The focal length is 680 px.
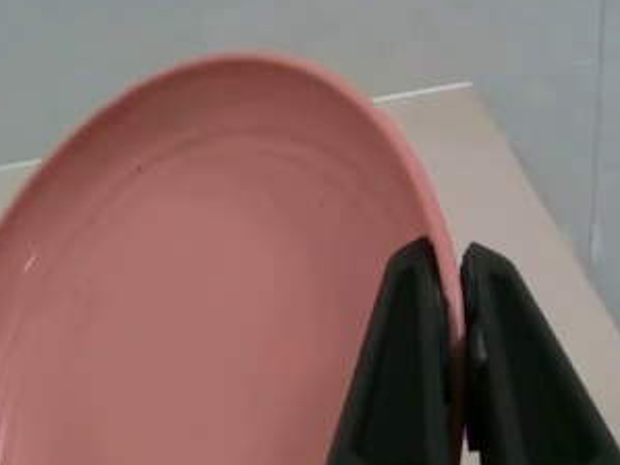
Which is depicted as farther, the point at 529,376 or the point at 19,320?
the point at 19,320

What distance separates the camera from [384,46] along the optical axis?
73.4 centimetres

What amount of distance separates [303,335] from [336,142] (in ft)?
0.140

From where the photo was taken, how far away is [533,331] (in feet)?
0.298

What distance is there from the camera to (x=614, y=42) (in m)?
0.729

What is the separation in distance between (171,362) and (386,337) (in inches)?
3.55

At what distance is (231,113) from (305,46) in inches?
23.09

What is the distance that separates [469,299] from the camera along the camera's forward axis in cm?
10.2

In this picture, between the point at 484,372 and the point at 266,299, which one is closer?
the point at 484,372

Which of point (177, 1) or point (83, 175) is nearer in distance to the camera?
point (83, 175)

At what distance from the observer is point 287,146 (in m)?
0.160

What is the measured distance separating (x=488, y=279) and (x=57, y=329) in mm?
130

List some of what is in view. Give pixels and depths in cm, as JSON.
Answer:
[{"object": "plate", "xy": [158, 387], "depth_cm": 17.0}]

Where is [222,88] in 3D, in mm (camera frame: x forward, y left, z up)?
(168, 20, 34)

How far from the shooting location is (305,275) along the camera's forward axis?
15.1 centimetres

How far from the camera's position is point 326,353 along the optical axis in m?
0.143

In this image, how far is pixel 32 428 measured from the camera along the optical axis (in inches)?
7.18

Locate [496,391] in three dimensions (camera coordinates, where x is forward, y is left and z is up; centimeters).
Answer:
(8.3, -2.4, -2.0)
